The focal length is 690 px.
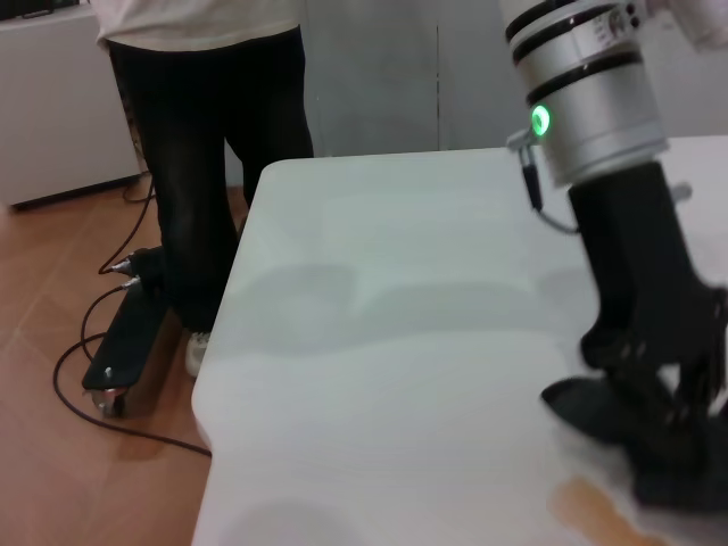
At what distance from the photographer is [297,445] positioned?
410 millimetres

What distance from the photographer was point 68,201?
2219 mm

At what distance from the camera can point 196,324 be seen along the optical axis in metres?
1.489

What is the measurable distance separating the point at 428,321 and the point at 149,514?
940 mm

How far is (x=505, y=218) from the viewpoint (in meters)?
0.623

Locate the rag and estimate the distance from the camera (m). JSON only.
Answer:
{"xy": [637, 425], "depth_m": 0.342}

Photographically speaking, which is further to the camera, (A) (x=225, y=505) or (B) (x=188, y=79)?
(B) (x=188, y=79)

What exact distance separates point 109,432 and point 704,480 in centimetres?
128.8

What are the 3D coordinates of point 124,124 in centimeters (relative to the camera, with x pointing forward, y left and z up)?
(215.2, 76.6, 46.7)

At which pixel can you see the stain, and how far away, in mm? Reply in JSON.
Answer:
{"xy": [592, 505], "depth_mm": 366}

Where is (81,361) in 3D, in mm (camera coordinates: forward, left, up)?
(1580, 660, -196)

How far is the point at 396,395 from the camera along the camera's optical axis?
441 millimetres

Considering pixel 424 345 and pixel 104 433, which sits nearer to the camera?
pixel 424 345

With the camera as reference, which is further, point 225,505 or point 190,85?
point 190,85

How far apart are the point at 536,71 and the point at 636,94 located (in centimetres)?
4.8

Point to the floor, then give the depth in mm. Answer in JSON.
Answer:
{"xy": [59, 302], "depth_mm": 1768}

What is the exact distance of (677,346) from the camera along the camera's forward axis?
0.329m

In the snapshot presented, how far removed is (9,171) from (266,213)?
1.755 meters

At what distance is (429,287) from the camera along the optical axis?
1.772 ft

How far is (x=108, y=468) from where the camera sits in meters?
1.328
